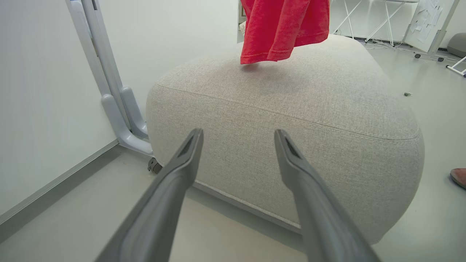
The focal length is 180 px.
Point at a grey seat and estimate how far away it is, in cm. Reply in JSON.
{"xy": [291, 108], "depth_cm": 28.2}
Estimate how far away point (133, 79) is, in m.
0.61
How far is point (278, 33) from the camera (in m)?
0.29
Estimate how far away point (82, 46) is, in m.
0.45
